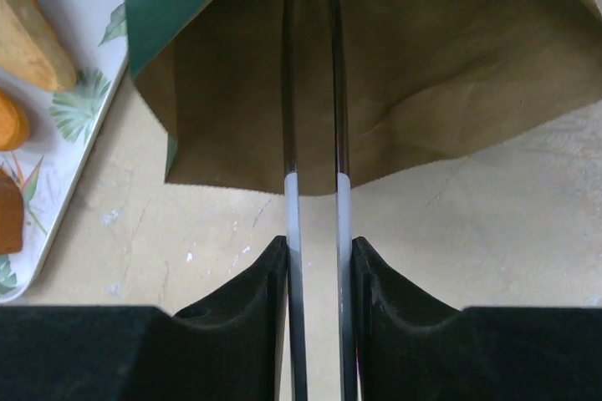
1. Does dragging the floral tray at (66,113) rightward take it away from the middle of the image?
No.
2. Someone sharing the camera's viewpoint is told to glance toward the floral tray at (66,113). With 12 o'clock straight ahead, should they glance nearer 3 o'clock or 9 o'clock?
9 o'clock.
